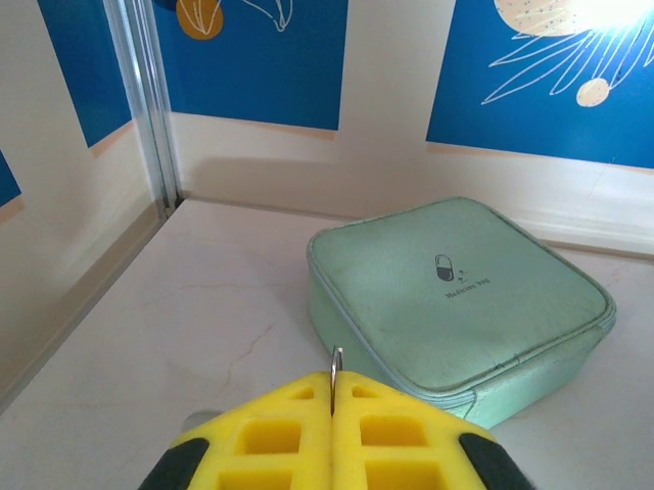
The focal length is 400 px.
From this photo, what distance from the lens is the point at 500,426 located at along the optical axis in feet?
1.211

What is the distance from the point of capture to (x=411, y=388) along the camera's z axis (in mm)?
295

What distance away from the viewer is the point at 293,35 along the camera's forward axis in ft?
1.659

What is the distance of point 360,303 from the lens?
1.175ft

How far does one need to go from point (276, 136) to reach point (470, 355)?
41.5 centimetres

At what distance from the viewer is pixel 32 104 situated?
395mm

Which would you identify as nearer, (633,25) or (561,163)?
(633,25)

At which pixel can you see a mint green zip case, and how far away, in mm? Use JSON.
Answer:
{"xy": [460, 296], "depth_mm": 380}

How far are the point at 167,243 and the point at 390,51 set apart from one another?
389 mm

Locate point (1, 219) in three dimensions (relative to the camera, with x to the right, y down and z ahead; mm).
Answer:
(-314, -23, 382)

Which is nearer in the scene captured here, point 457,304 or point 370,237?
point 457,304

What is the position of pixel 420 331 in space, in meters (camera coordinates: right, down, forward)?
(0.078, 0.073, 0.339)

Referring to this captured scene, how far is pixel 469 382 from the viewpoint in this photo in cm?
30.3

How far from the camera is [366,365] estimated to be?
337 mm

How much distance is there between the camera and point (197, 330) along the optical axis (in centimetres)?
43.9

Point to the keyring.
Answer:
[334, 363]

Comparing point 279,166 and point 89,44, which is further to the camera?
point 279,166

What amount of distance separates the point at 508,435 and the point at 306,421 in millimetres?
366

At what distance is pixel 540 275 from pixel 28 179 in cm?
53.0
